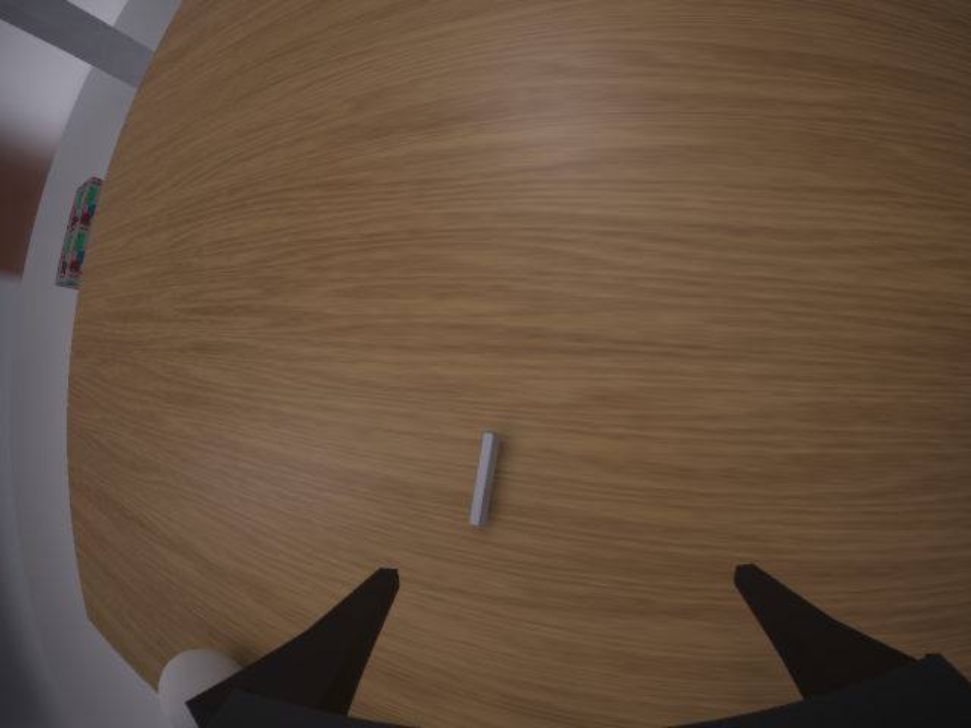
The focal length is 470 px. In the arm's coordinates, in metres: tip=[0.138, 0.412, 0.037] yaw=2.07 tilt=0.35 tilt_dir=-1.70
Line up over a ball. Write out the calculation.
Ball: at (191, 681)
Spot straight below the gripper: (605, 523)
Offset right in the image ≈ -0.213 m
Offset up in the image ≈ -0.121 m
Image right, in the arm's axes = (cos(yaw), sin(yaw)) = (cos(2.07), sin(2.07)) = (-0.479, 0.878)
Image up, in the arm's axes = (-sin(yaw), cos(yaw)) = (-0.878, -0.479)
Move = offset right × image right + offset up × image up = -0.213 × (-0.479, 0.878) + (-0.121) × (-0.878, -0.479) = (0.208, -0.129) m
Target = tip + move = (0.138, 0.412) + (0.208, -0.129) = (0.346, 0.283) m
Distance to move = √(0.208² + (-0.129)²) = 0.245 m
Lined up before the move (within 0.02 m)? 0.245 ≥ 0.02, so no
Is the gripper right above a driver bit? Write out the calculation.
Driver bit: at (484, 478)
Spot straight below the gripper: (605, 523)
Offset right in the image ≈ -0.045 m
Offset up in the image ≈ 0.015 m
Image right, in the arm's axes = (cos(yaw), sin(yaw)) = (cos(2.07), sin(2.07)) = (-0.479, 0.878)
Image up, in the arm's axes = (-sin(yaw), cos(yaw)) = (-0.878, -0.479)
Move = offset right × image right + offset up × image up = -0.045 × (-0.479, 0.878) + 0.015 × (-0.878, -0.479) = (0.008, -0.047) m
Target = tip + move = (0.138, 0.412) + (0.008, -0.047) = (0.146, 0.365) m
Distance to move = √(0.008² + (-0.047)²) = 0.048 m
Lined up (within 0.02 m)? 0.048 ≥ 0.02, so no
